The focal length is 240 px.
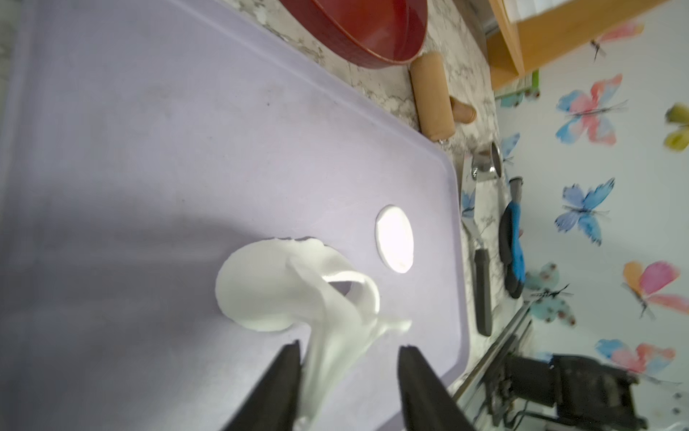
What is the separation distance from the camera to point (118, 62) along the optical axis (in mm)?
112

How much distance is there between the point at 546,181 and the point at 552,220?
0.312 feet

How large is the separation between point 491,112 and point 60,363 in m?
0.785

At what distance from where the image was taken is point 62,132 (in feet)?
0.319

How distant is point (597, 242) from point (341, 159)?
0.712 m

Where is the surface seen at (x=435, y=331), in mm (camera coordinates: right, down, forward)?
(107, 128, 282)

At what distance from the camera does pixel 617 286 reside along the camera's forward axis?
1.778 feet

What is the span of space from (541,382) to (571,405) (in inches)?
1.76

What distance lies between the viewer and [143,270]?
0.109 meters

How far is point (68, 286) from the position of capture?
0.093m

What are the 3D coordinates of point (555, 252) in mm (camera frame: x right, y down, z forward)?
(546, 90, 618)

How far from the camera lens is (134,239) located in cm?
10.8

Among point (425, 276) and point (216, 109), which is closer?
point (216, 109)

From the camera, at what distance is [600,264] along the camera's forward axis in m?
0.561

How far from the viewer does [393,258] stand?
238 millimetres

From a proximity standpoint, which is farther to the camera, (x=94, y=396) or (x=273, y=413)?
(x=94, y=396)

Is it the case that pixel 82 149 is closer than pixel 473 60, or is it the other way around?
pixel 82 149

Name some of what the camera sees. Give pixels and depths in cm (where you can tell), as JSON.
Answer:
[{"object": "dough", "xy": [268, 295]}, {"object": "purple mat", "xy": [148, 148], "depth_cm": 11.5}, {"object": "single round dumpling wrapper", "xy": [394, 238], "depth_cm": 24.4}, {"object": "wooden roller", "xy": [432, 96], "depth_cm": 30.0}]
